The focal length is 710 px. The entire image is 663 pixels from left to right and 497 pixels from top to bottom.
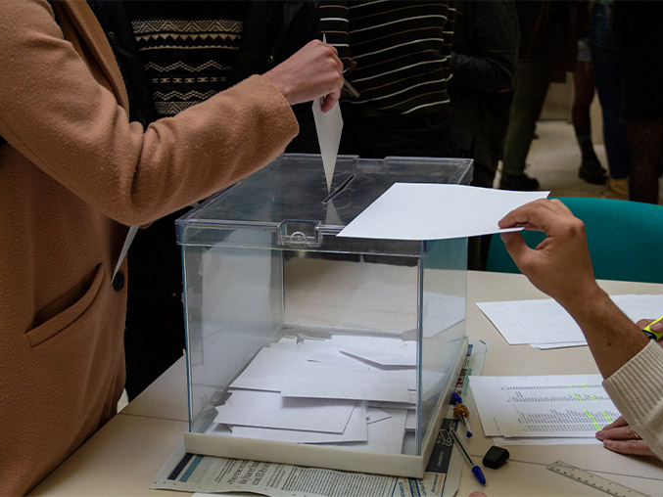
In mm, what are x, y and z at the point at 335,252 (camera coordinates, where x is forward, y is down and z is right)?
(1010, 6, 6)

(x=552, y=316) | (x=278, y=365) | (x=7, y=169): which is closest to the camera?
(x=7, y=169)

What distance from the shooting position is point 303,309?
4.12 ft

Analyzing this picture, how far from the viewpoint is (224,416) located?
1080mm

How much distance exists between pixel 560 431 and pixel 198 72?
1.03m

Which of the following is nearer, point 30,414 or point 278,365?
point 30,414

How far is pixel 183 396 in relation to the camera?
3.99 ft

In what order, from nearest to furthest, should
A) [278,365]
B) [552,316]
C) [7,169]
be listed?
[7,169], [278,365], [552,316]

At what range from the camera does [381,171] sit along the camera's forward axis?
1336mm

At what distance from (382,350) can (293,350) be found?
162mm

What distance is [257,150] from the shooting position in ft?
2.80

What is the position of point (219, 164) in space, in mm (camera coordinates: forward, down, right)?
(820, -96, -129)

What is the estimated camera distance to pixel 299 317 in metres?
1.27

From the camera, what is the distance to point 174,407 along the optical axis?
118 cm

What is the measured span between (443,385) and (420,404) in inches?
6.5

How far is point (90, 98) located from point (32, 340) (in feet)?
1.06

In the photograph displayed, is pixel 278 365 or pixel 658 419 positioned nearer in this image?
pixel 658 419

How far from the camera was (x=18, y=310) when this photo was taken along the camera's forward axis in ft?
2.81

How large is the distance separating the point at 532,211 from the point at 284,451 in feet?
1.56

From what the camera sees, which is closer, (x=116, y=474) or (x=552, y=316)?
(x=116, y=474)

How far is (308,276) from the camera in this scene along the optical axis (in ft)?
3.84

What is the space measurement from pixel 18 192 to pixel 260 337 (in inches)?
20.7

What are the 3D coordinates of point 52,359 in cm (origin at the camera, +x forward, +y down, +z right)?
(91, 14, -36)
